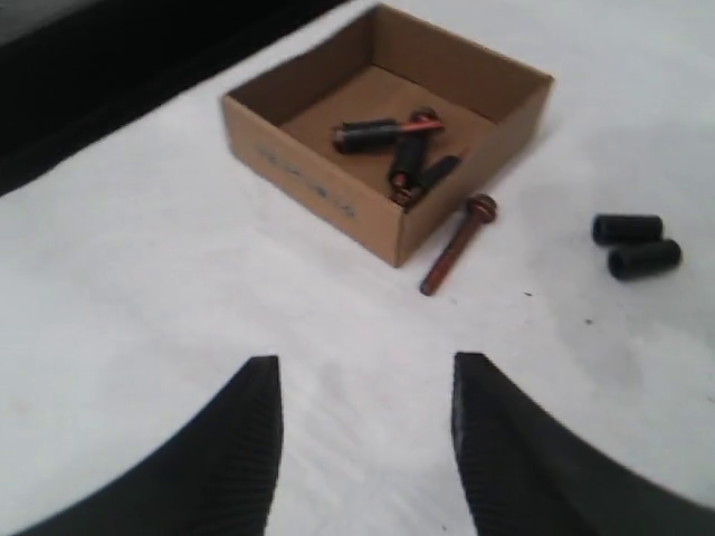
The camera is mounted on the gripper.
The surface at <295, 384> closer than the surface at <172, 75>? Answer yes or no.

Yes.

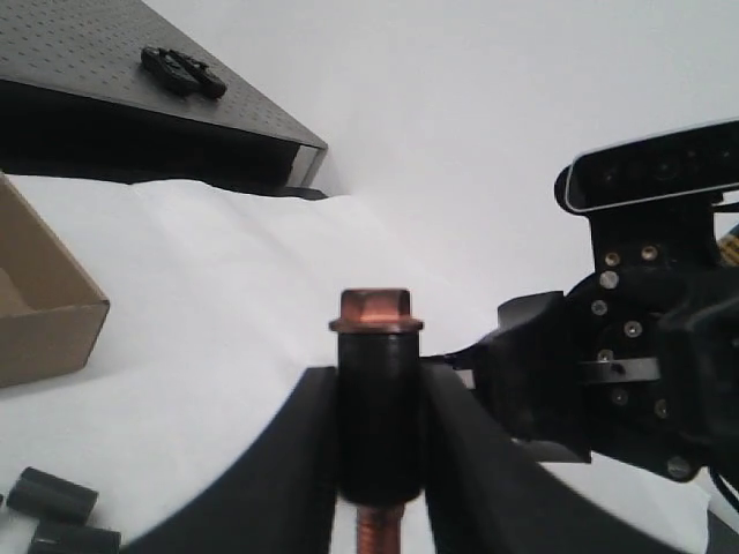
The surface at <508, 137> closer than the black sleeve at pixel <378, 404>? Answer yes or no.

No.

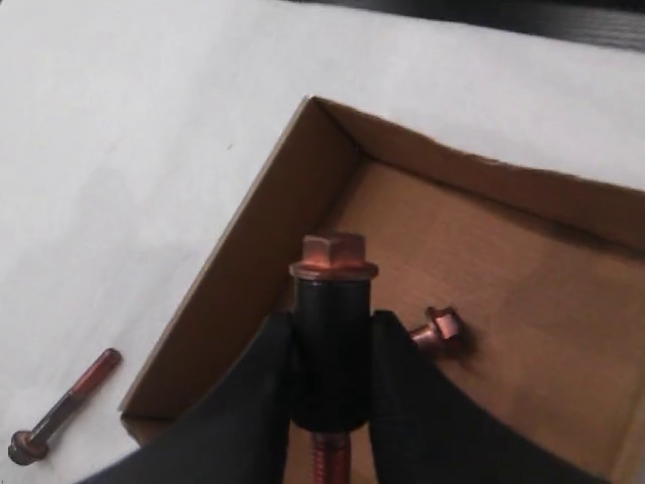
The black sleeve at pixel <332, 344> closer than the surface at <500, 75>? Answer yes or no.

Yes.

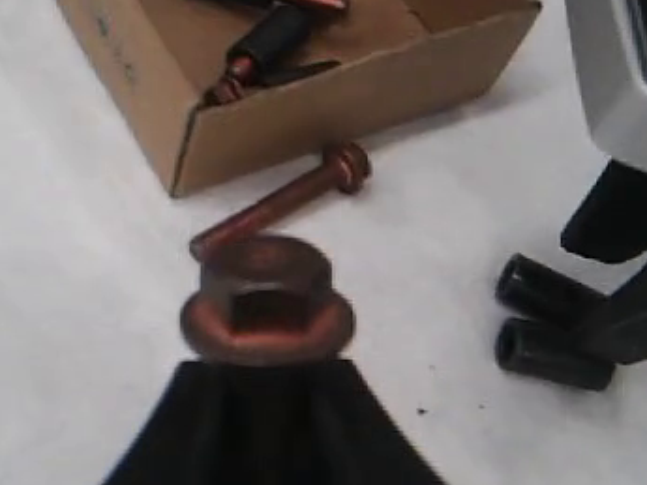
The cardboard box at pixel <122, 10> closer than the bolt at pixel <270, 311>? Answer yes or no.

No.

